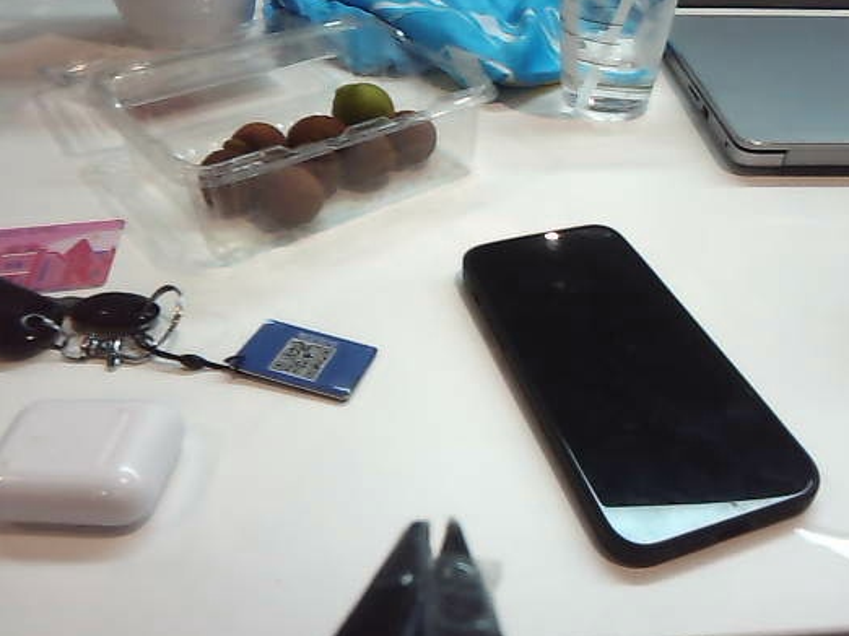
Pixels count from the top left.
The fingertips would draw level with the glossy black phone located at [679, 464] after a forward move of 121 millimetres.
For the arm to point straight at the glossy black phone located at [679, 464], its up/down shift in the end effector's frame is 104 millimetres down.
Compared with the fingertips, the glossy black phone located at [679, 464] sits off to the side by 66 millimetres right.
